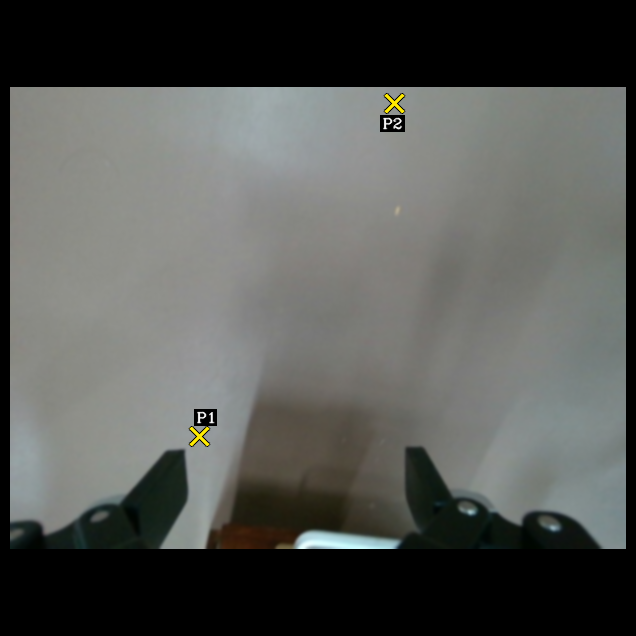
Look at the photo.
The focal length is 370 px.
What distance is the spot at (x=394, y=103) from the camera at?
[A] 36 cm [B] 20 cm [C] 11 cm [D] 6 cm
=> A
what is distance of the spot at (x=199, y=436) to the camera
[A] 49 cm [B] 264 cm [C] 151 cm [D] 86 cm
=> A
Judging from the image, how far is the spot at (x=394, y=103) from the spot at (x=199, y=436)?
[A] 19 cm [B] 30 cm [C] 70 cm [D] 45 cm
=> D
